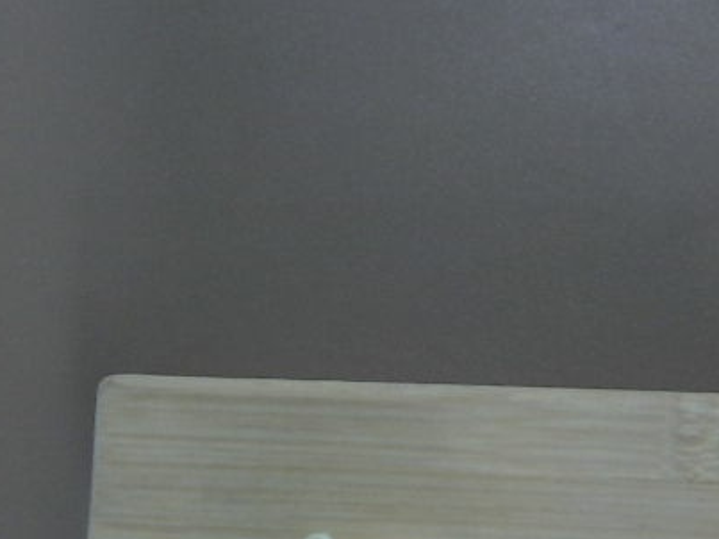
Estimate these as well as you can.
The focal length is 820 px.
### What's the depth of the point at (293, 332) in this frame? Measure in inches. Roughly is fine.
9

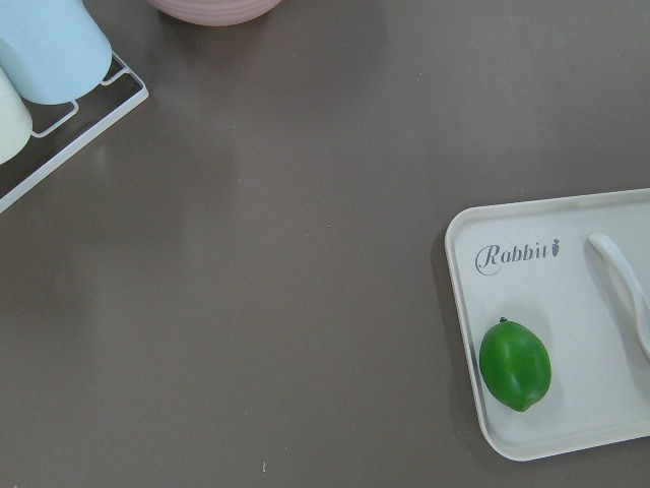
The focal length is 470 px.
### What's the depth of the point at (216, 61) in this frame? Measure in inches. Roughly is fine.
18

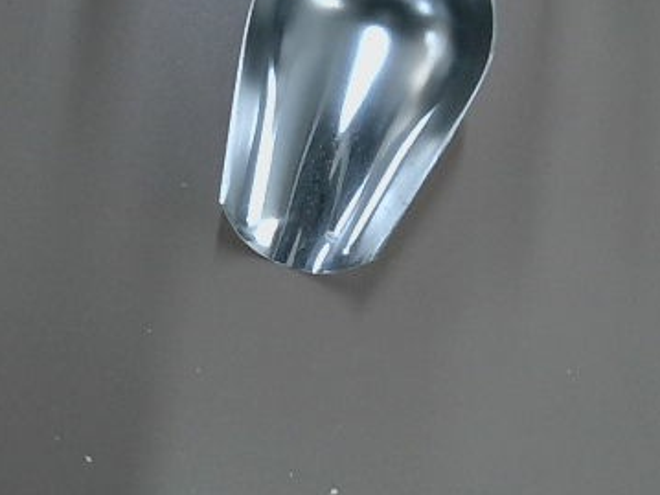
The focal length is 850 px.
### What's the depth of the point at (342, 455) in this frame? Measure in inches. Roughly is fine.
14

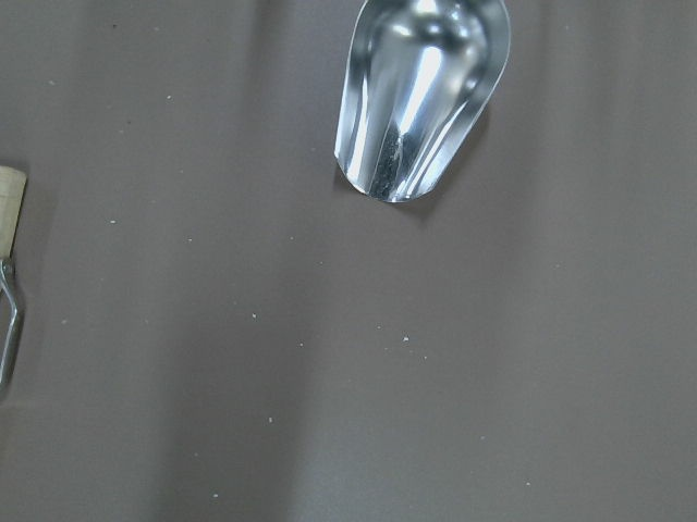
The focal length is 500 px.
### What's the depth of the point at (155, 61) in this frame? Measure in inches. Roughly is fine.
14

